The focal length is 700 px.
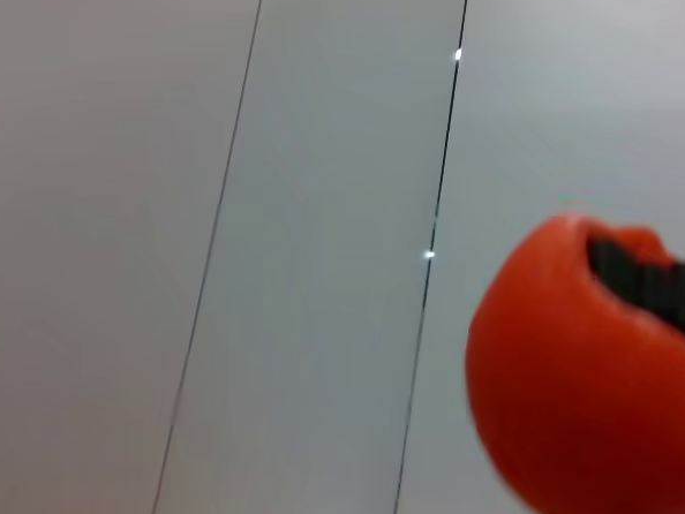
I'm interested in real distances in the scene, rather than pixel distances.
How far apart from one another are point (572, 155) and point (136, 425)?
0.592m

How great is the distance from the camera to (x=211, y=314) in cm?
54.7

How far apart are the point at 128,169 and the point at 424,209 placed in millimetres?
473

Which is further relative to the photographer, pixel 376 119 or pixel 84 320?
pixel 376 119

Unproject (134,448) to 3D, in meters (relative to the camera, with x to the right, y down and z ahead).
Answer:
(-0.143, 0.132, 0.483)

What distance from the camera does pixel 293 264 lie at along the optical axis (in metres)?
0.640

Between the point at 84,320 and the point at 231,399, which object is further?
the point at 231,399

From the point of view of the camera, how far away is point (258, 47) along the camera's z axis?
594mm

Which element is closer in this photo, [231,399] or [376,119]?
[231,399]

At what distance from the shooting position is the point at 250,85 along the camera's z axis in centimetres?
58.5

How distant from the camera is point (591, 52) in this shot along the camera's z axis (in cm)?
86.1

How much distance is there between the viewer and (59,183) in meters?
0.427

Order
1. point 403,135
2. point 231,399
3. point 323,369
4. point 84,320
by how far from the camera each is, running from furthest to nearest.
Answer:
1. point 403,135
2. point 323,369
3. point 231,399
4. point 84,320

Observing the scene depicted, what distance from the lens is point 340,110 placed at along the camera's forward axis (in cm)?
70.4

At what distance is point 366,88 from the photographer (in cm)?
74.6

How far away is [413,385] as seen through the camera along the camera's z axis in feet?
2.781

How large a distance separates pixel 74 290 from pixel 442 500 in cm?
51.9

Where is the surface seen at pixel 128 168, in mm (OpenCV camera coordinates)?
(-144, -59, 473)

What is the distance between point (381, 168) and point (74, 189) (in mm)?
405

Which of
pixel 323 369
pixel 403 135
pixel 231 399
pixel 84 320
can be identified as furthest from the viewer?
pixel 403 135

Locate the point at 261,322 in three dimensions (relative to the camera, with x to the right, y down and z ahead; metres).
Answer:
(-0.070, 0.056, 0.600)

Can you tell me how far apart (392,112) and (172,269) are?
1.248 feet

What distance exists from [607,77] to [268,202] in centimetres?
47.4
